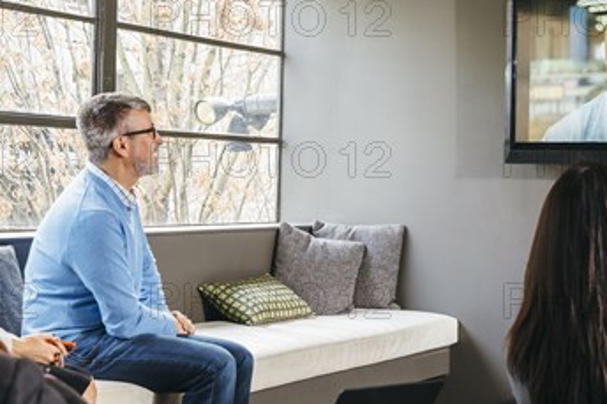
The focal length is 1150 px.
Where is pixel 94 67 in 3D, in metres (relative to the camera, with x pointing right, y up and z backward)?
(-0.84, 0.54, -4.66)

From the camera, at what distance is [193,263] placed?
4.76 meters

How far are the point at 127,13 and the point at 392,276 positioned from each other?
169cm

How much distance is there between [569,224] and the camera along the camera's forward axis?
1.96 m

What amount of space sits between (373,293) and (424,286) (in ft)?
0.81

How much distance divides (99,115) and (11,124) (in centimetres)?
66

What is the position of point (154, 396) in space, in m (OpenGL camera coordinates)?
(-0.47, -0.61, -3.63)

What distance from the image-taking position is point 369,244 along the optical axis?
17.4 feet

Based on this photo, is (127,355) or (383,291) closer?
(127,355)

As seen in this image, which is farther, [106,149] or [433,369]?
[433,369]

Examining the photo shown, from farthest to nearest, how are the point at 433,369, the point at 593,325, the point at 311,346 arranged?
the point at 433,369 → the point at 311,346 → the point at 593,325

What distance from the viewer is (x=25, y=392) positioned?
52.6 inches

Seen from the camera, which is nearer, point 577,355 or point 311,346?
point 577,355

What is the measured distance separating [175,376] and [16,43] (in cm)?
152

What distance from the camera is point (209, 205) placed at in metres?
5.32

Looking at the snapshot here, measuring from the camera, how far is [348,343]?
449 cm

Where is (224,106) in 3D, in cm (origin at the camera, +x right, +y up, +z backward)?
(-37, 45, -540)

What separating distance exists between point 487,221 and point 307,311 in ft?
3.01

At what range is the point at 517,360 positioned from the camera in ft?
6.61

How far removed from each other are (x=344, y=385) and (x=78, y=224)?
144 cm

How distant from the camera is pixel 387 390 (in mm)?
3037

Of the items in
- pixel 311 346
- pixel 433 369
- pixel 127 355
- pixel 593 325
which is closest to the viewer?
pixel 593 325

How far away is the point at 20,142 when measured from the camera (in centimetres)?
435
